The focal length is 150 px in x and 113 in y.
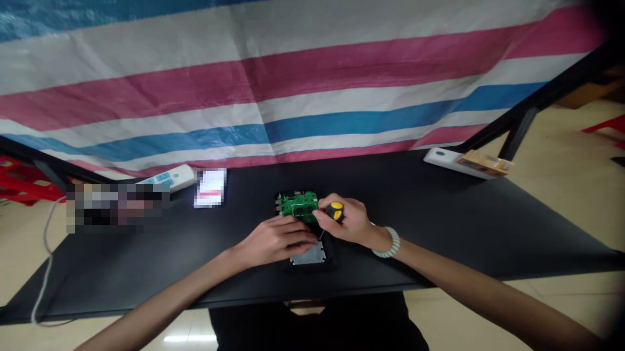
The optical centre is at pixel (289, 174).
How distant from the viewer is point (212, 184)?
430 millimetres

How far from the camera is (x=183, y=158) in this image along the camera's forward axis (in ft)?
1.444

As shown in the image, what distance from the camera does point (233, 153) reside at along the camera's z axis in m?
0.431

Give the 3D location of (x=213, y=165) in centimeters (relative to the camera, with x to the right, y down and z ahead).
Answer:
(-24.0, -3.8, 48.2)

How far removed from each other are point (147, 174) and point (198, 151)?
0.234 m

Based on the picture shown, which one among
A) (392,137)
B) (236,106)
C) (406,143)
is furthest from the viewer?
(406,143)

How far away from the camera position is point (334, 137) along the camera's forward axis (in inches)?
15.55

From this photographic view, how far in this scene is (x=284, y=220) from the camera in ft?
0.925

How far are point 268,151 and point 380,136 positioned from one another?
0.294 metres

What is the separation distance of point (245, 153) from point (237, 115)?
0.491 feet

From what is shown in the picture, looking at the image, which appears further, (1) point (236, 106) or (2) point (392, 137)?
(2) point (392, 137)

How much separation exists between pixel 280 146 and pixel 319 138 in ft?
0.354

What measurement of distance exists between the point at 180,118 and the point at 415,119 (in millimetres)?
509

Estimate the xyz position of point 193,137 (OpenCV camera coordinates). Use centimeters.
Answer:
(-22.4, -11.6, 35.8)

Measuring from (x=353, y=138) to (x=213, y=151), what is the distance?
0.377 meters

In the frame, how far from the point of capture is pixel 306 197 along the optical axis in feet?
1.236

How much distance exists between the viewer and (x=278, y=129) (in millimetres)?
361

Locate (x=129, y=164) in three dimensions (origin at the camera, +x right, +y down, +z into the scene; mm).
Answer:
(-451, -41, 431)

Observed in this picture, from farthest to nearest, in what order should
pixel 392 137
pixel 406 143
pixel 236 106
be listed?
pixel 406 143, pixel 392 137, pixel 236 106

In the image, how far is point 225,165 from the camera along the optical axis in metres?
0.480

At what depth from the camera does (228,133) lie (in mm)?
354

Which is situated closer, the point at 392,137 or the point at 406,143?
the point at 392,137
